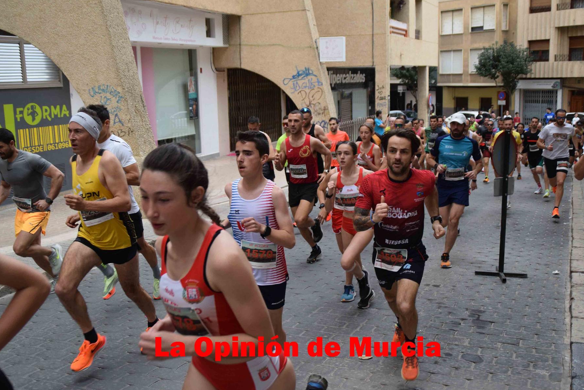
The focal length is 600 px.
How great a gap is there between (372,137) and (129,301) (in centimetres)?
594

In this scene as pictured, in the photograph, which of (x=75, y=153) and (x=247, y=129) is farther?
(x=247, y=129)

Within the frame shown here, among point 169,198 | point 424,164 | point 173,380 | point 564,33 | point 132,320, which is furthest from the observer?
point 564,33

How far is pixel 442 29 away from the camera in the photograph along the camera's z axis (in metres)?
50.7

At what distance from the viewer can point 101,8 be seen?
11.3 meters

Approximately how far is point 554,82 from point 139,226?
45.3 meters

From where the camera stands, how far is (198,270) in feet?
8.00

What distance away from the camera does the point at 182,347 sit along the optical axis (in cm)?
241

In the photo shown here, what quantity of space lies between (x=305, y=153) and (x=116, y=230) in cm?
385

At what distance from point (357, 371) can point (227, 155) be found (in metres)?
17.4

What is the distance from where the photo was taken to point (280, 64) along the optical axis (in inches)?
771

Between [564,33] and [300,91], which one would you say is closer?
[300,91]

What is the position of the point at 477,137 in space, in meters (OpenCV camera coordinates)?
(4.05, -1.25, 13.01)

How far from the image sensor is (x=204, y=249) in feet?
8.00

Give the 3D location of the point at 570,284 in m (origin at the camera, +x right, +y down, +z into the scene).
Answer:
(3.35, 1.08, 7.19)

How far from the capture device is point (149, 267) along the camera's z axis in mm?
8427

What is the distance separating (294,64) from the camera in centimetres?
1930

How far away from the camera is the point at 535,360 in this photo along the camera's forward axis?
5.01m

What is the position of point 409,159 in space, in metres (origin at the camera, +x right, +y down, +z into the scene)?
(0.92, -0.28, 4.70)

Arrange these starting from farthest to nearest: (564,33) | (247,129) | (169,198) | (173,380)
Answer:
(564,33) > (247,129) > (173,380) > (169,198)

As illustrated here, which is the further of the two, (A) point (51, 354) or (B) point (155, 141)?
(B) point (155, 141)

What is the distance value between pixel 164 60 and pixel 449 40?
37.3 metres

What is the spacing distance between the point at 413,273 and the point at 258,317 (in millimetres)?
2515
